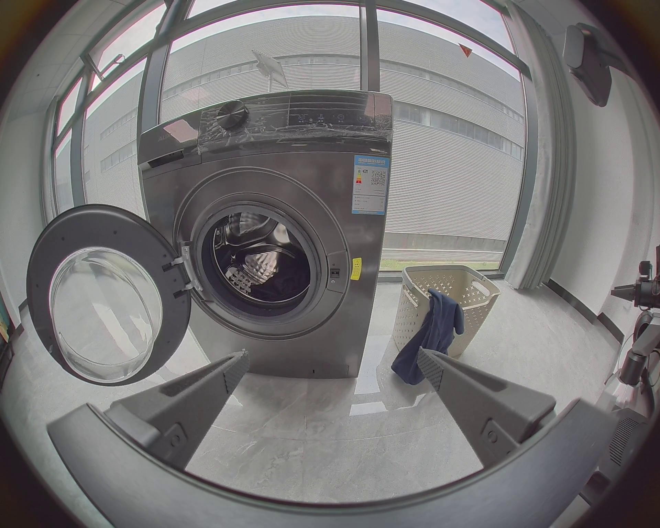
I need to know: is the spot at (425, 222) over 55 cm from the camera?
yes
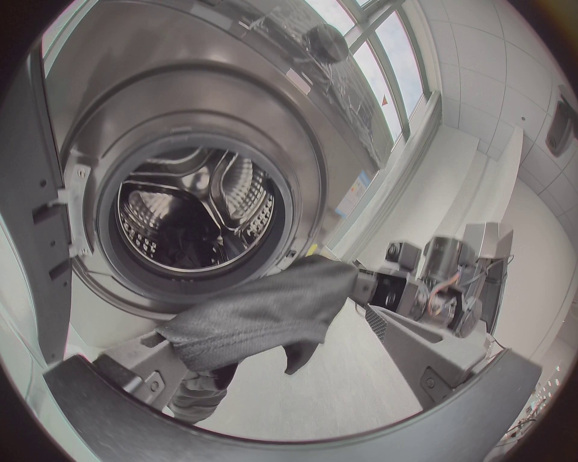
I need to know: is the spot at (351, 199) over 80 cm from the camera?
no
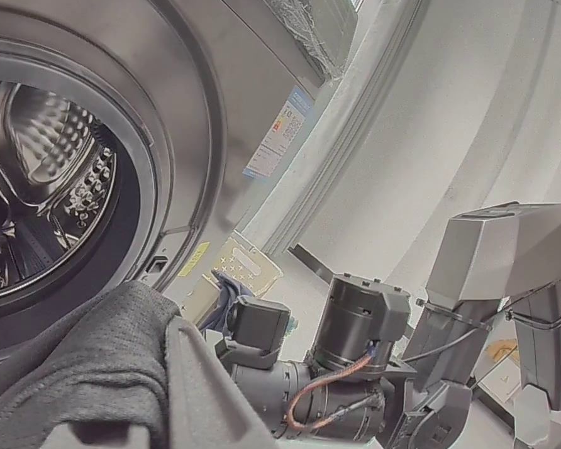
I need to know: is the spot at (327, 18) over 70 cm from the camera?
no
